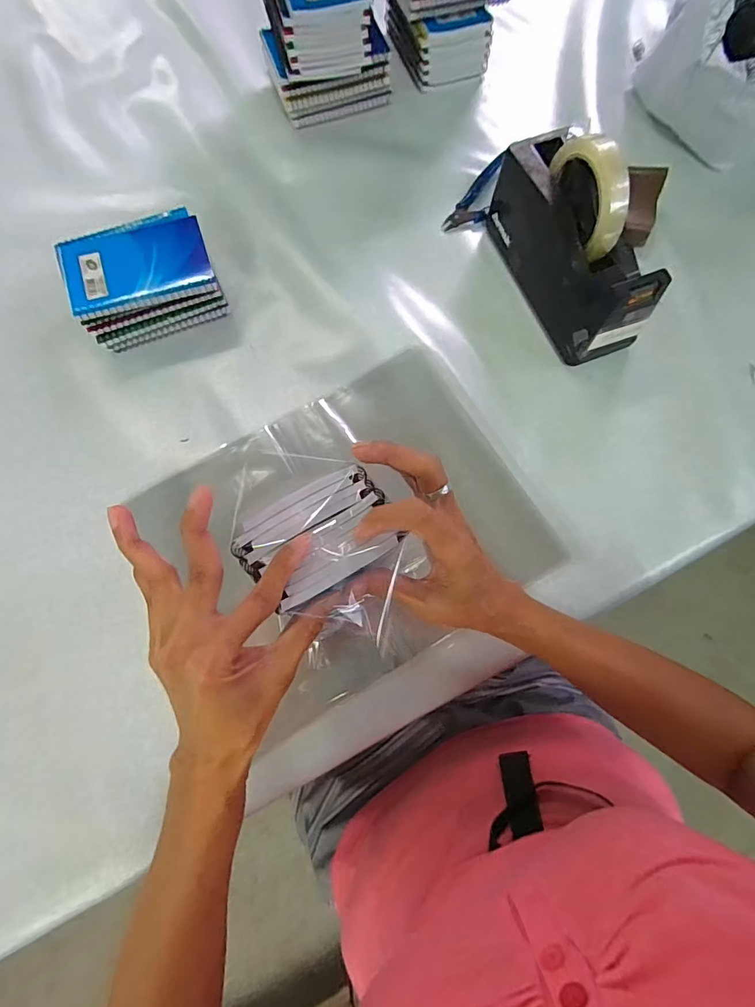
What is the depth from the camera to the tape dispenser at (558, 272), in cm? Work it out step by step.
Edge pixels: (570, 131), (570, 366)
Physical size across the line of sight ≈ 22.3 cm
Size in the image = 366 - 131 = 235 px
Focal length ≈ 450 px
Depth = focal length · physical size / size in the image = 450 · 22.3 / 235 = 42.7 cm
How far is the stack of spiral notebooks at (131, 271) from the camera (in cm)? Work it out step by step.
Edge pixels: (68, 304), (208, 255)
Physical size across the line of sight ≈ 14.7 cm
Size in the image = √((208 - 68)² + (304 - 255)²) = 148 px
Depth = focal length · physical size / size in the image = 450 · 14.7 / 148 = 44.7 cm
